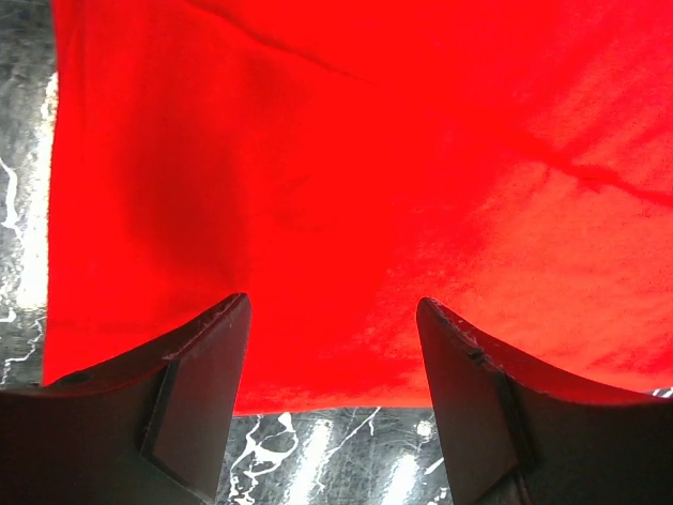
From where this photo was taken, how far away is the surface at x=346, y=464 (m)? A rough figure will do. roughly 0.21 meters
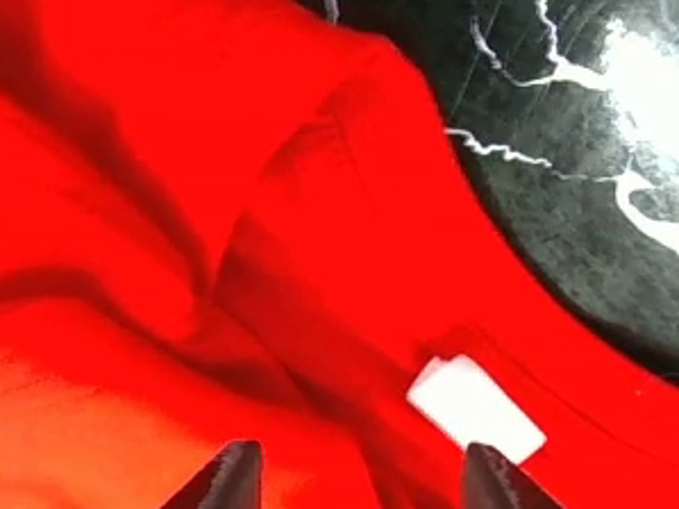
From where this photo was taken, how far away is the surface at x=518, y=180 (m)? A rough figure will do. roughly 0.18 meters
